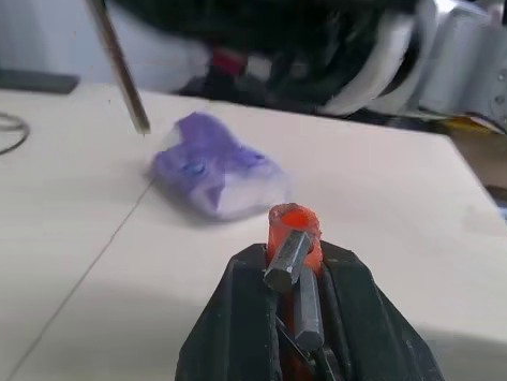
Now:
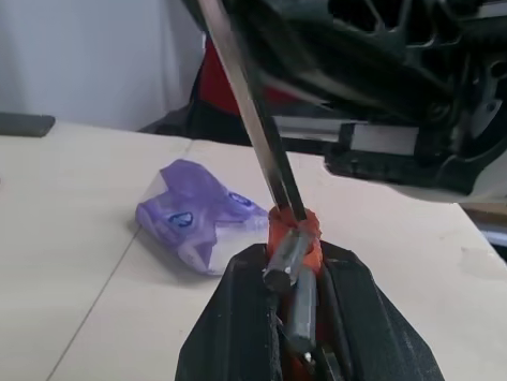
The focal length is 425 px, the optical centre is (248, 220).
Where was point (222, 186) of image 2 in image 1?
[233, 138]
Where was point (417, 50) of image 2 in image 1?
moved
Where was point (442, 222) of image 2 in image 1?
[450, 184]
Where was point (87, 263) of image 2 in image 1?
[106, 205]
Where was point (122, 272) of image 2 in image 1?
[138, 213]
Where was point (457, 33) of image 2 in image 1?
moved
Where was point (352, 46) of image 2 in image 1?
on the gripper
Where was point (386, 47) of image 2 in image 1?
moved
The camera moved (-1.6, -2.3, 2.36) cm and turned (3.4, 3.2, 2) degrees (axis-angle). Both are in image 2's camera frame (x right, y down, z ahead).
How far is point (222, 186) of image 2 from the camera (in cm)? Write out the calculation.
Same point in image 1: (233, 138)
Lens distortion: small
Corrected for the turn = (233, 138) rotated by (-3.4, -3.2, -2) degrees = (207, 165)
Parallax in y = 165 - 186 = -21 px
Pixels from centre = 165 - 220 = -55 px
Depth = (focal length · move down - pixels from centre · move ahead) / parallax = (425 · (-2.3) - (-55) · 2.36) / (-21) = (-977.5 - (-129.8)) / (-21) = -847.7 / (-21) = 40.4 cm
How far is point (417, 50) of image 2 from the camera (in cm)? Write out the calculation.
Same point in image 1: it moved, so can't triangulate
Depth by eye ≈ 8.3 cm
